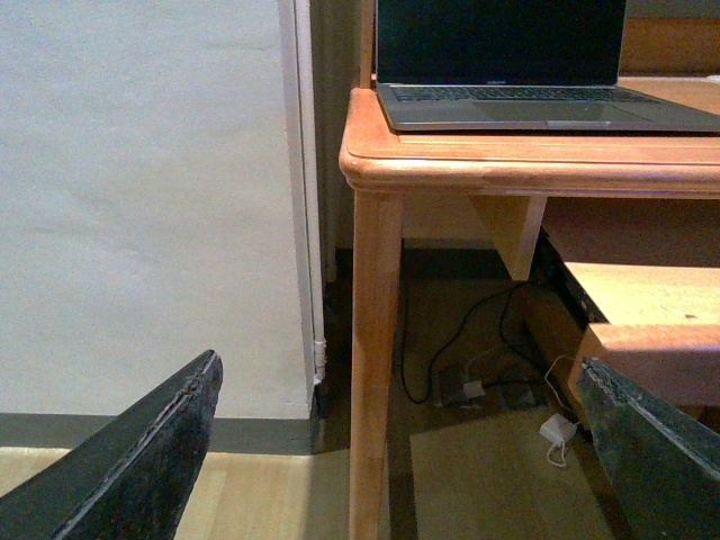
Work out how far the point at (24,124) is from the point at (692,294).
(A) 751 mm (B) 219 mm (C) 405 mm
A
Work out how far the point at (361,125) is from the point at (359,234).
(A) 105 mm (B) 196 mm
A
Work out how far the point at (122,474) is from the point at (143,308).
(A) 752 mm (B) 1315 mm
A
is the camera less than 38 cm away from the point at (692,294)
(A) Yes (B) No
A
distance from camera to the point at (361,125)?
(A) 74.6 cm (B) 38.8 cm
B
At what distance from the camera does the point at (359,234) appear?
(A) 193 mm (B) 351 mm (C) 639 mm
B
